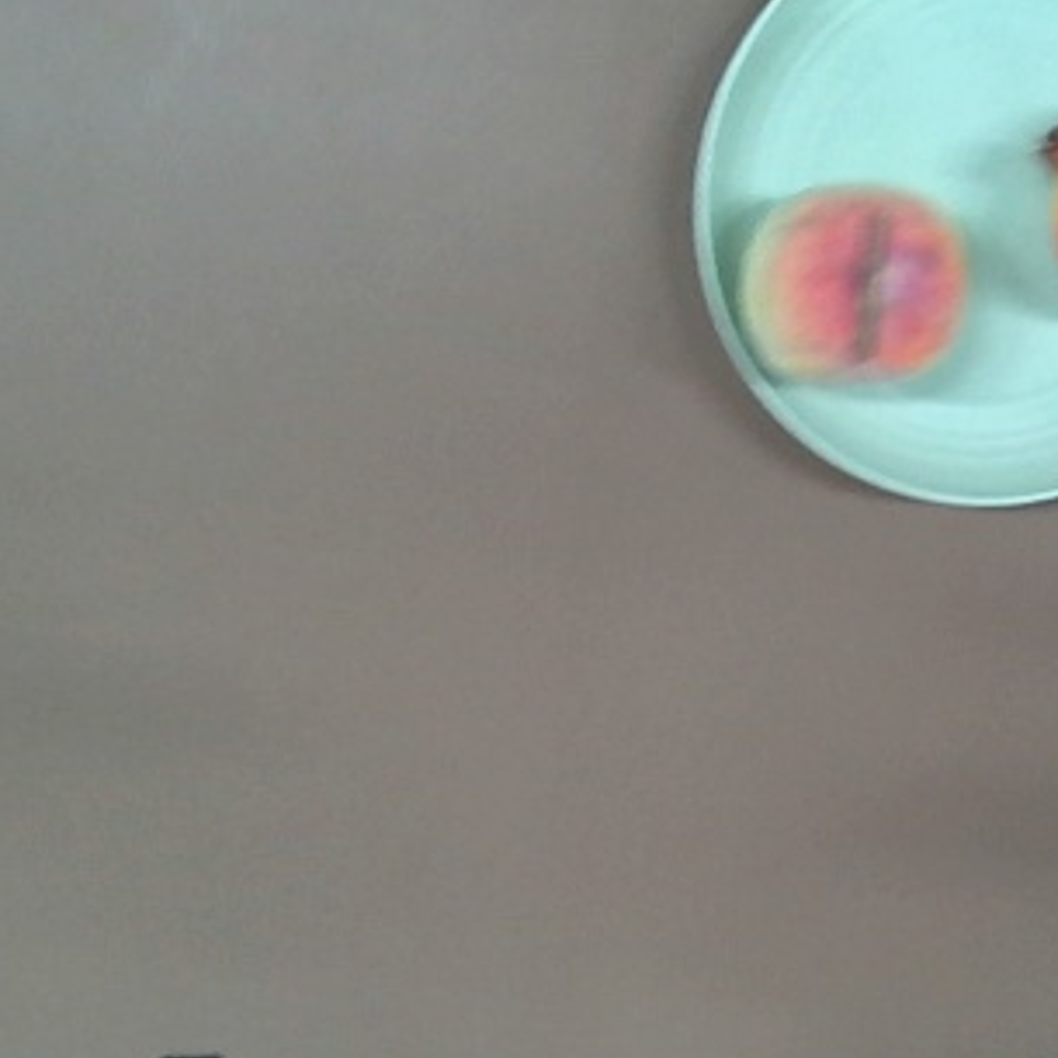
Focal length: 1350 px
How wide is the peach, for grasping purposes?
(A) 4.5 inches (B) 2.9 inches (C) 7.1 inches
B
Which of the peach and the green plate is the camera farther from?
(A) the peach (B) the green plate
B
